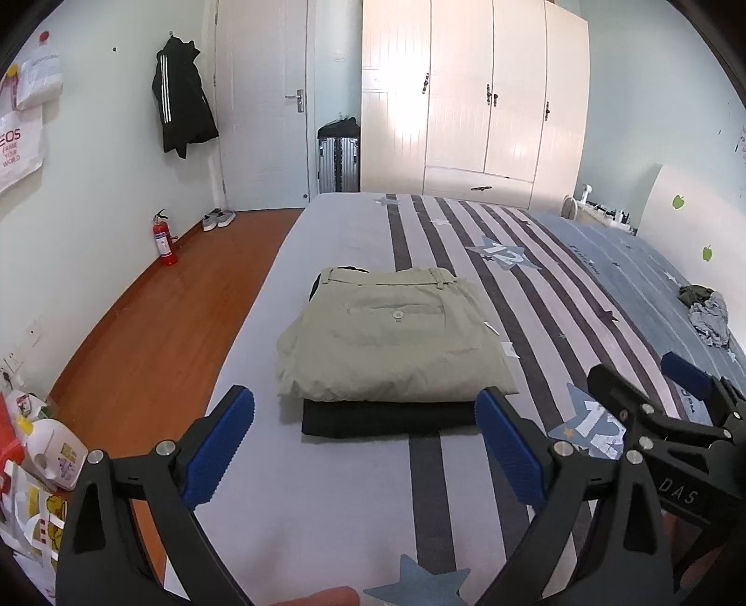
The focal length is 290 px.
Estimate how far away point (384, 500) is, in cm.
26.5
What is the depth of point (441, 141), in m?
1.44
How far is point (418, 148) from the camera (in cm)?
146.8
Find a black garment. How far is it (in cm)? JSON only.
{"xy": [187, 120], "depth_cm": 128.6}
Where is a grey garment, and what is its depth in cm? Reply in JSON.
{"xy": [408, 335], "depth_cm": 35.2}
